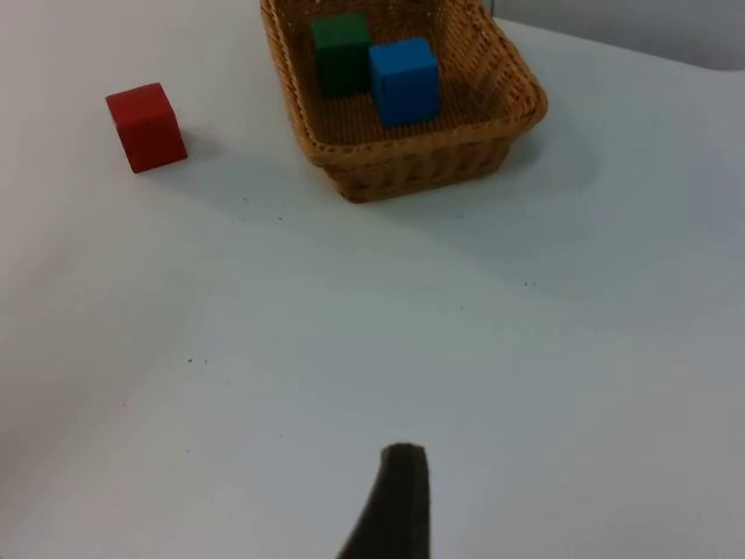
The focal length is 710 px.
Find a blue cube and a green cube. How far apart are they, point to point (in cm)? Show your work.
Blue cube: at (404, 72), depth ≈ 58.9 cm
Green cube: at (342, 41), depth ≈ 62.5 cm
Gap across the image ≈ 6.5 cm
Depth gap = 62.5 - 58.9 = 3.6 cm
Distance = √(gap across the image² + depth gap²) = √(6.5² + 3.6²) = 7.4 cm
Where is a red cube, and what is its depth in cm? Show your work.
Pixel: (143, 113)
Edge pixels: (134, 89), (159, 165)
Size in pixels = √((159 - 134)² + (165 - 89)²) = 80 px
Physical size ≈ 6.6 cm
Depth = focal length · physical size / size in pixels = 710 · 6.6 / 80 = 58.6 cm
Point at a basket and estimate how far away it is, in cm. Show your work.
Pixel: (492, 99)
Edge pixels: (289, 107), (518, 54)
Size in pixels = √((518 - 289)² + (107 - 54)²) = 235 px
Physical size ≈ 19.5 cm
Depth = focal length · physical size / size in pixels = 710 · 19.5 / 235 = 58.9 cm
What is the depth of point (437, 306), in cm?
50.5
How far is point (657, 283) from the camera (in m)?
0.51
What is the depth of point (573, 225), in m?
0.55
